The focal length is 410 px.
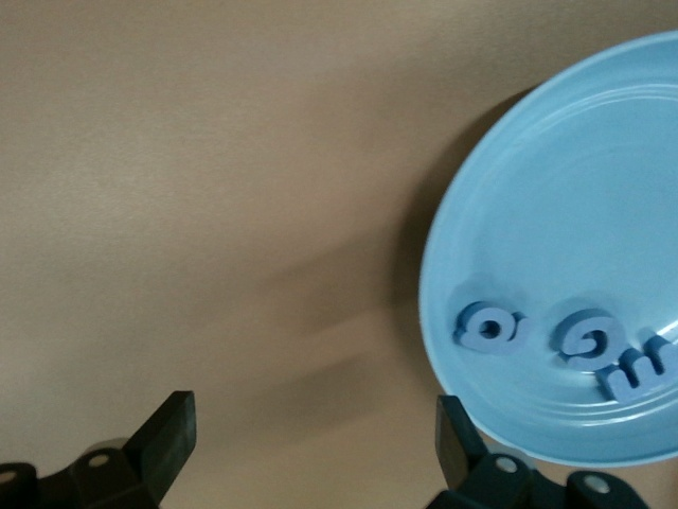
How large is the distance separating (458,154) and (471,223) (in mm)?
32

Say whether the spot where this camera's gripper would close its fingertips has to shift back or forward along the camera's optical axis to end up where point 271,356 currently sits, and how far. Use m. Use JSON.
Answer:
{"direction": "forward", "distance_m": 0.050}

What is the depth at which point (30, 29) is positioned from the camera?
6.59 inches

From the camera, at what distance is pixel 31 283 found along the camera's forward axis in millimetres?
201

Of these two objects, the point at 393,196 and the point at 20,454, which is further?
the point at 20,454

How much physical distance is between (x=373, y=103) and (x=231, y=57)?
0.206 ft

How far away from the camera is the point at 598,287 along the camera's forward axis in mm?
201

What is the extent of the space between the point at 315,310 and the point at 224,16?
5.35 inches

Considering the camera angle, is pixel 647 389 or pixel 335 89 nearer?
pixel 335 89

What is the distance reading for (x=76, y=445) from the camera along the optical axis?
0.755ft

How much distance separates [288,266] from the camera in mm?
200

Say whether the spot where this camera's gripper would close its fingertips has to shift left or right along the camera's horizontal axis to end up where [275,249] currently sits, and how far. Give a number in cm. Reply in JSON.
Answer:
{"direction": "left", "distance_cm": 2.1}

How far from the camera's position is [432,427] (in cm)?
23.0

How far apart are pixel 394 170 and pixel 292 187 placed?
0.154ft

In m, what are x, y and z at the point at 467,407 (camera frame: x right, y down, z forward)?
(0.059, 0.070, 0.194)

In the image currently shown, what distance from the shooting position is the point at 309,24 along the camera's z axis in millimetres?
168

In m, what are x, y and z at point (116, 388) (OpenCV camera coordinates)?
(-0.122, 0.070, 0.219)

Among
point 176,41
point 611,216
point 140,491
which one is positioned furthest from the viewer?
point 611,216

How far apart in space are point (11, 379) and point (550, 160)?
0.29 m

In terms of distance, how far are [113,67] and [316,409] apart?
19.1 centimetres

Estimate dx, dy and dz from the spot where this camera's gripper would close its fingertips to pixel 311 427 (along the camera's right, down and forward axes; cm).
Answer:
(-0.7, 3.2, 6.4)

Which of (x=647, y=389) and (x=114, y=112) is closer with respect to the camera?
(x=114, y=112)

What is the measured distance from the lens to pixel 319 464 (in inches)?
9.31

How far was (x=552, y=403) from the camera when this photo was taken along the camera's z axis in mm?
217

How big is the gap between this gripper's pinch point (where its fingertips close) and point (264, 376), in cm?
6.2

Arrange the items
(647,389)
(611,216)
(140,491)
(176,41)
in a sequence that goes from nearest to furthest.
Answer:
(140,491) → (176,41) → (611,216) → (647,389)

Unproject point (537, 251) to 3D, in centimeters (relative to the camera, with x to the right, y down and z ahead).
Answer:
(9.3, -0.3, 19.5)
